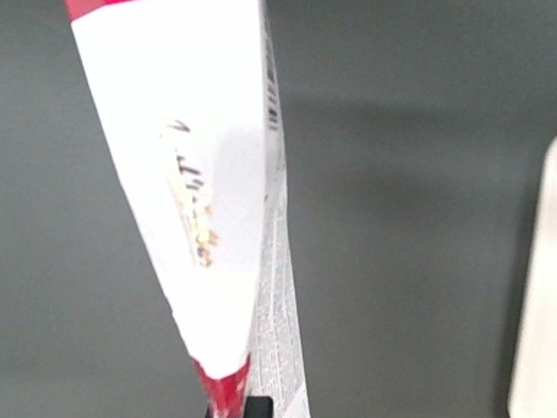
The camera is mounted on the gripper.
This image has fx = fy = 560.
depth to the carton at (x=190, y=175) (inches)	5
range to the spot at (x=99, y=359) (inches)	18
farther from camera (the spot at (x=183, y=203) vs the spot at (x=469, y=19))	spot at (x=469, y=19)
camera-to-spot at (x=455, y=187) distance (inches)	17
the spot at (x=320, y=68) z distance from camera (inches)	16
